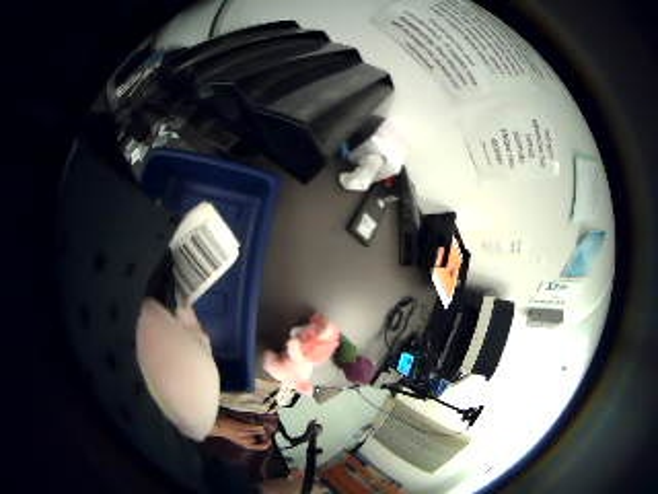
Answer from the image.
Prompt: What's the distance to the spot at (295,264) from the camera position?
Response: 13.7 inches.

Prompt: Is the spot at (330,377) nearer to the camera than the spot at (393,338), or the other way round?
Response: The spot at (330,377).

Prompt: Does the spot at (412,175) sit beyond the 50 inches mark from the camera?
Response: No.

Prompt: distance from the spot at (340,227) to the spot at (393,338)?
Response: 17.3 inches.

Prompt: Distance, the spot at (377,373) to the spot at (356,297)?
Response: 13.2 inches.

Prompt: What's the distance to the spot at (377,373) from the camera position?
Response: 17.0 inches.

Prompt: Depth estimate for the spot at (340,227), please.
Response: 16.3 inches.

